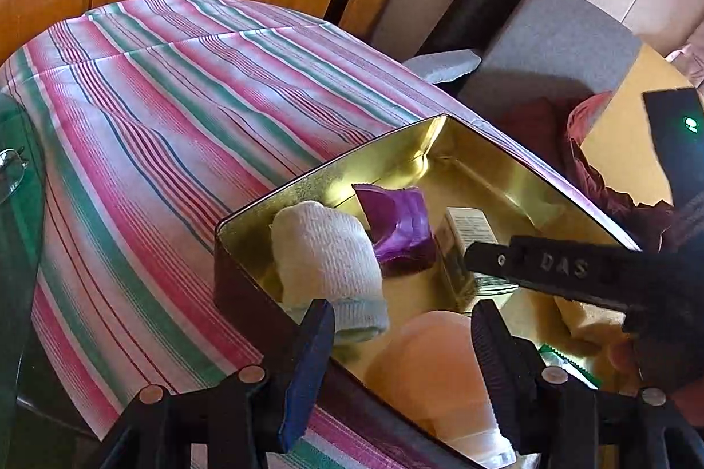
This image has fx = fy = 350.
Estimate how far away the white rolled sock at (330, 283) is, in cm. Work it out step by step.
Physical span ≈ 7.5 cm
Endpoints: (315, 201), (342, 346)
Span in pixels = √((342 − 315)² + (346 − 201)²) = 147 px
Depth = focal length × physical span / span in pixels = 350 × 7.5 / 147 = 17.9 cm
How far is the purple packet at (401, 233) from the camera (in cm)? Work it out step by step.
Physical span ≈ 6.1 cm
Endpoints: (387, 189), (414, 273)
Span in pixels = √((414 − 387)² + (273 − 189)²) = 88 px
Depth = focal length × physical span / span in pixels = 350 × 6.1 / 88 = 24.3 cm
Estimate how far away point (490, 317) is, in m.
0.104
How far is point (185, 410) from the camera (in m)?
0.064
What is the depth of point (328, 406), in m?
0.145
